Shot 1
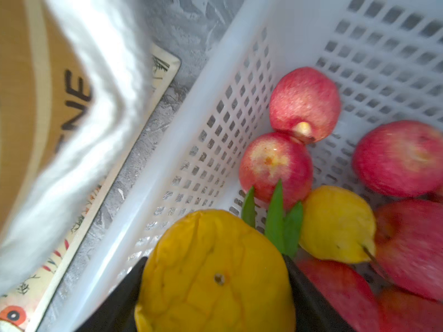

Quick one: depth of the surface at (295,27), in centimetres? 13.2
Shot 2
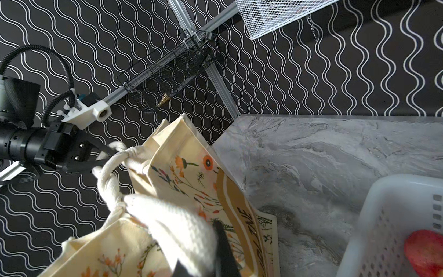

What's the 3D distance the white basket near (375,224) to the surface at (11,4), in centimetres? 90.7
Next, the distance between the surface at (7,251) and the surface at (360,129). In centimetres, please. 103.5
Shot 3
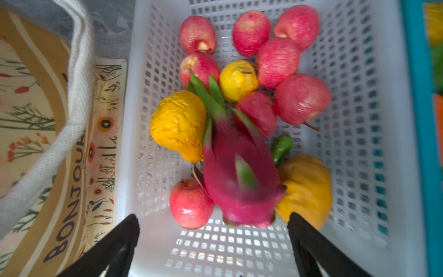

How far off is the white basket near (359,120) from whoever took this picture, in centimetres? 15.9
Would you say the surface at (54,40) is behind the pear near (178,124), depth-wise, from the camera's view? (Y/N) Y
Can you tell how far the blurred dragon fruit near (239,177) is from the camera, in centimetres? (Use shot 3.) 14.2
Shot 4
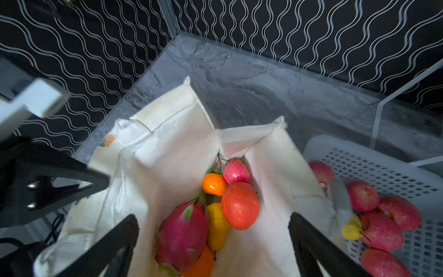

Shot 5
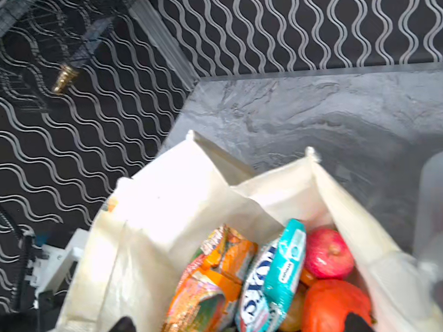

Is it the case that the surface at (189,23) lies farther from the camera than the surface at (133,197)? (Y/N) Y
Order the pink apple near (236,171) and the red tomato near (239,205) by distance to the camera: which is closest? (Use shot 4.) red tomato
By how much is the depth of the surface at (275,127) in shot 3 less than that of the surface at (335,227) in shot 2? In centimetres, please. 15.9
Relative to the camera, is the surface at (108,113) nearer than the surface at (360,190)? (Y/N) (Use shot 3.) N
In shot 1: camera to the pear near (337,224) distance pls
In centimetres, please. 13.0
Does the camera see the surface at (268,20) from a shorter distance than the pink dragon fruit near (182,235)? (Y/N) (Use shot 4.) N
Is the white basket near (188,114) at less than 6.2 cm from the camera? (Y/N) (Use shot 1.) N
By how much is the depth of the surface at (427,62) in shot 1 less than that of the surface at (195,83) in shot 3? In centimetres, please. 8.4
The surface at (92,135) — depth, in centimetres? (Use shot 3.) 28.7
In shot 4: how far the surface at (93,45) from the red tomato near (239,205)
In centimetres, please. 60.5
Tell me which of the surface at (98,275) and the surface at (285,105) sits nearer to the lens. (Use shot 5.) surface at (98,275)
